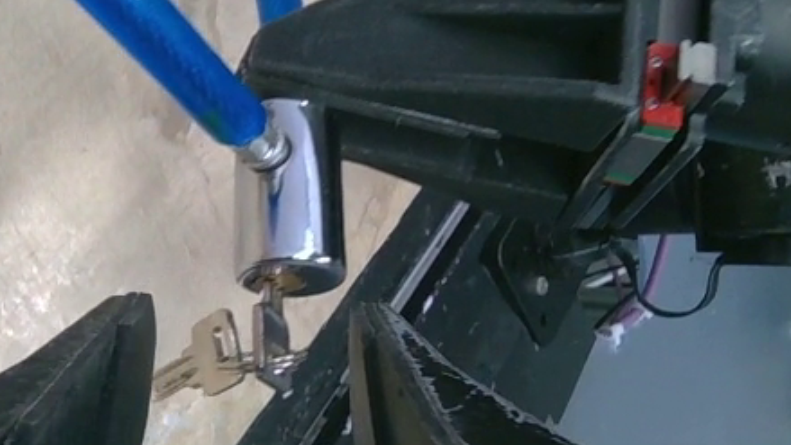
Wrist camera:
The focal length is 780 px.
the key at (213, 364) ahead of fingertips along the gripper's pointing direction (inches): 0.3
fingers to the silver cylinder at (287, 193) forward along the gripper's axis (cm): 2.8
